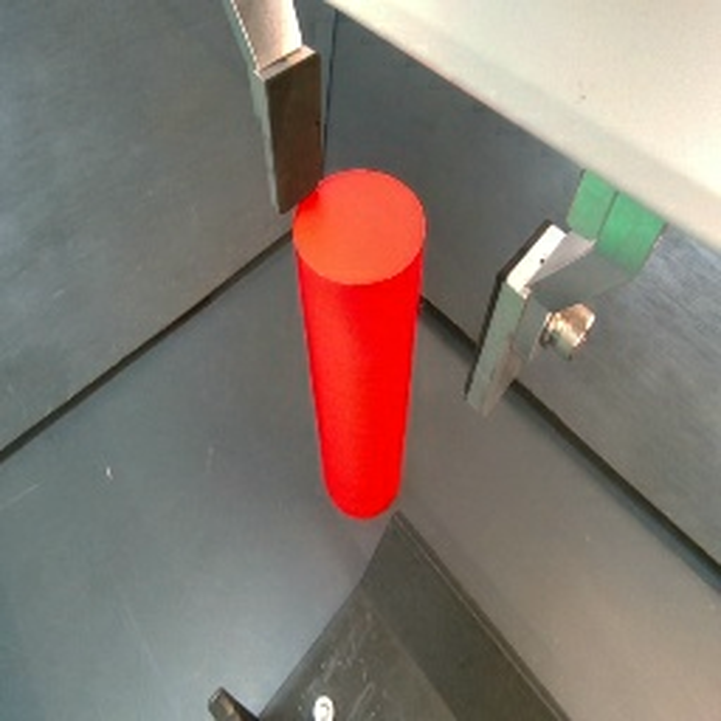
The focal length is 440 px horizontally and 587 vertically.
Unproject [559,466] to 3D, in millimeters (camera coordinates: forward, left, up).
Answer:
(282, -133, -49)

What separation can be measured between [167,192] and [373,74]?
18.2 centimetres

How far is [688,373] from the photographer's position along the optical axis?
25.0 centimetres

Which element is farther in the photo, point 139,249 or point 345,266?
point 139,249

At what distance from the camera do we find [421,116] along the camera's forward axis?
0.343 metres

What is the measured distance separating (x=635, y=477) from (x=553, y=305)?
20.9 cm

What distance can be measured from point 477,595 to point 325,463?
102 mm

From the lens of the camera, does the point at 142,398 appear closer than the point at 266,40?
No

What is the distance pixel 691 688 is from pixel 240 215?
14.43 inches

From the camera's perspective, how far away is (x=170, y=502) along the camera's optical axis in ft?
0.904

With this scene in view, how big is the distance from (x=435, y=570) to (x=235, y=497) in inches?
5.10

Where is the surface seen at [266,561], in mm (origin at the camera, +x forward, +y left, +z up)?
(258, 50, -87)

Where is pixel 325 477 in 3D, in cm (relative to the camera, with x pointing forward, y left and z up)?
(27.1, 1.6, -5.2)

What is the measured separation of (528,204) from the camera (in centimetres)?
29.9

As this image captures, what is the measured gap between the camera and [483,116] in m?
0.317

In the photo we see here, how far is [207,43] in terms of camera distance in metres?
0.341

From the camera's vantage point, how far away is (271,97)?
0.138m

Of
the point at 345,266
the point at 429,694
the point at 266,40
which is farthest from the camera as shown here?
the point at 429,694

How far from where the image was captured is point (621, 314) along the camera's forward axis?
26.8cm

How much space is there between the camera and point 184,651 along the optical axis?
9.29 inches

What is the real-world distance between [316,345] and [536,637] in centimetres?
17.2

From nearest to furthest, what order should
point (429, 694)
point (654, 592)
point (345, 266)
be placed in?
point (345, 266) < point (429, 694) < point (654, 592)

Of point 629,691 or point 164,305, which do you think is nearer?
point 629,691
